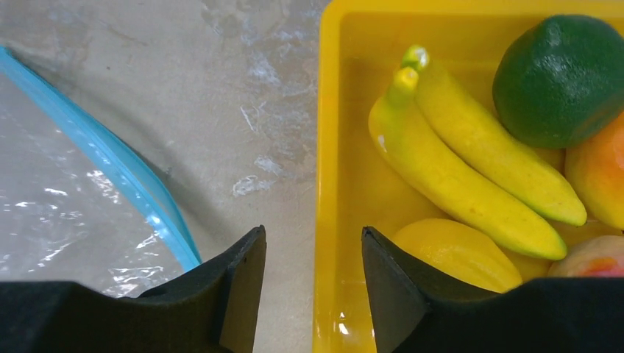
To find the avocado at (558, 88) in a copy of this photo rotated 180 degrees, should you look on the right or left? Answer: left
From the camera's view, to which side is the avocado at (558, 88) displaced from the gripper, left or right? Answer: right
